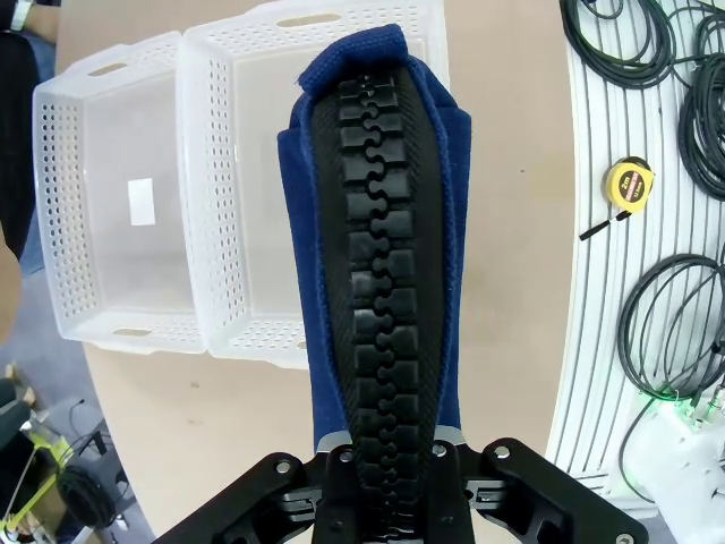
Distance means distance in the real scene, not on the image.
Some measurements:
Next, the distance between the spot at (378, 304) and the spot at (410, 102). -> 0.039m
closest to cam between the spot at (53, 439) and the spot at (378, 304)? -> the spot at (378, 304)
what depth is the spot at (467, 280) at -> 0.375m
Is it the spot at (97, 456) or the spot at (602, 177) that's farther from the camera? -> the spot at (97, 456)
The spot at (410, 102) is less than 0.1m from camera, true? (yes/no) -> yes
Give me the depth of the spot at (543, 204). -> 0.347m
